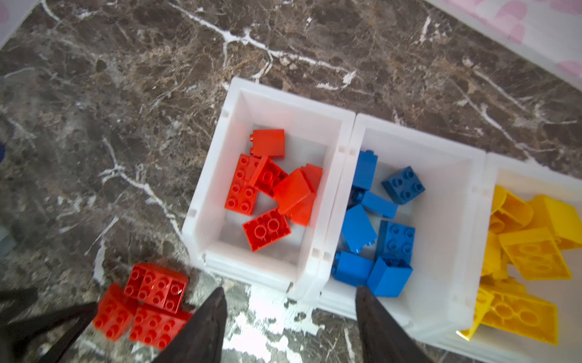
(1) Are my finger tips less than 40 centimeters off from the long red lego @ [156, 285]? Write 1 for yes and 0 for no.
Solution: 1
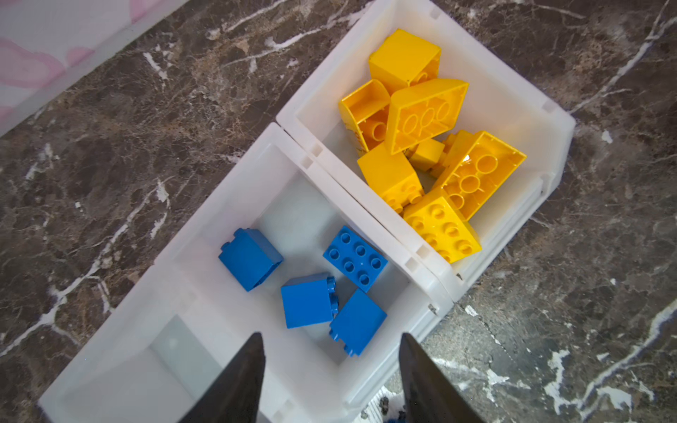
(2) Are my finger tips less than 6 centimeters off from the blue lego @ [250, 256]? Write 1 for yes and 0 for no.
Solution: 0
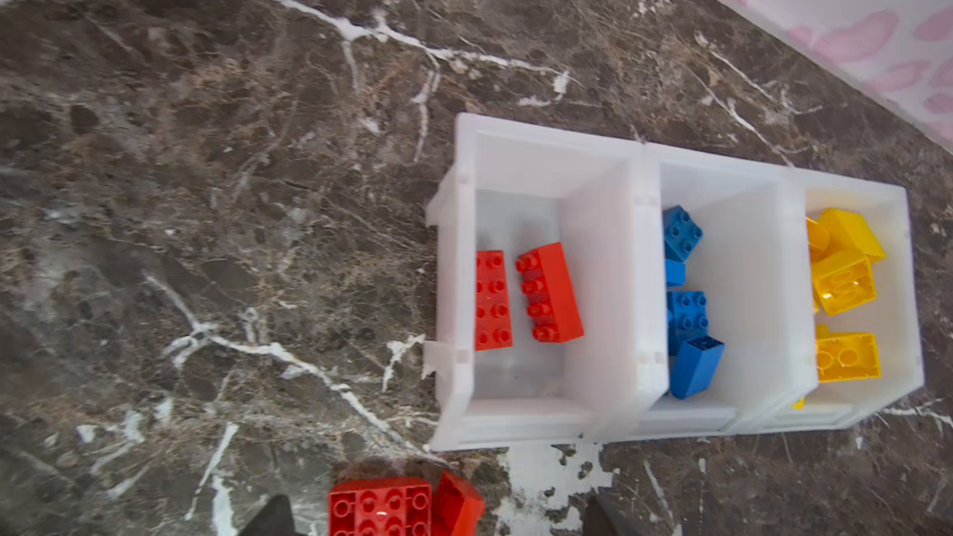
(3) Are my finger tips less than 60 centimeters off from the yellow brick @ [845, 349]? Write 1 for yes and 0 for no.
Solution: 1
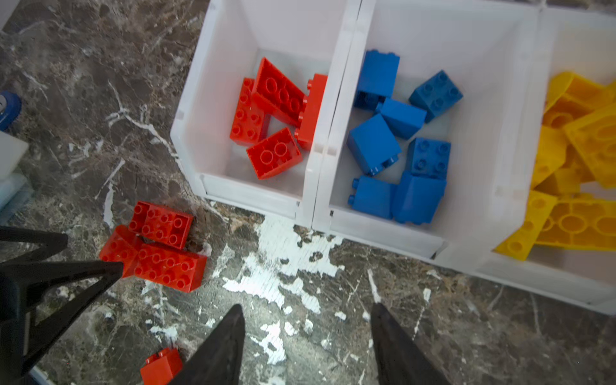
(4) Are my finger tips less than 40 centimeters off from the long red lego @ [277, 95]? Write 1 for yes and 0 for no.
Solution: 1
